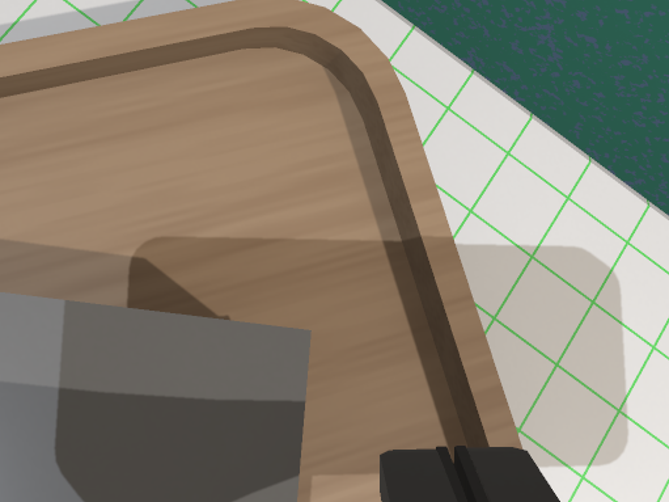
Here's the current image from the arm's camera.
3D distance between pixel (502,392) and the tray at (152,210): 59 mm
pixel (356,299) camera depth: 148 mm
depth at pixel (502,392): 142 mm
